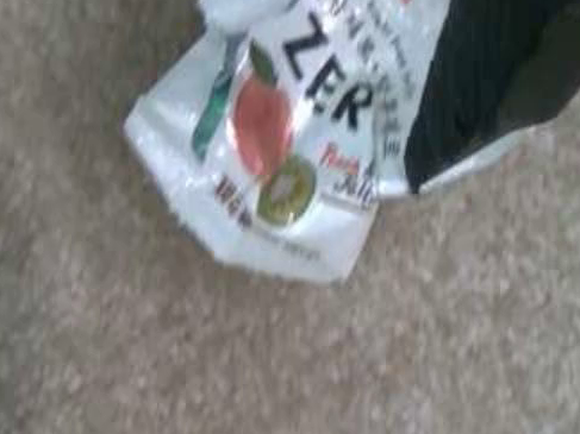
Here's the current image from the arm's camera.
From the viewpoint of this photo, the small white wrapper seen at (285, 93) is 13.2 centimeters away.
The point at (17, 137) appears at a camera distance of 13.6 centimeters.
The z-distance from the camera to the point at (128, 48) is 13.4 centimeters.
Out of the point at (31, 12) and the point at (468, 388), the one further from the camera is the point at (468, 388).
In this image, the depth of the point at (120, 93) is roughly 13.6 centimeters.
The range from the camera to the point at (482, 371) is 16.0 centimeters.
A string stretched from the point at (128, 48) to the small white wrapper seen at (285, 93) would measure 3.9 centimeters.
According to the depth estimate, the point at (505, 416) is 16.3 centimeters from the camera.
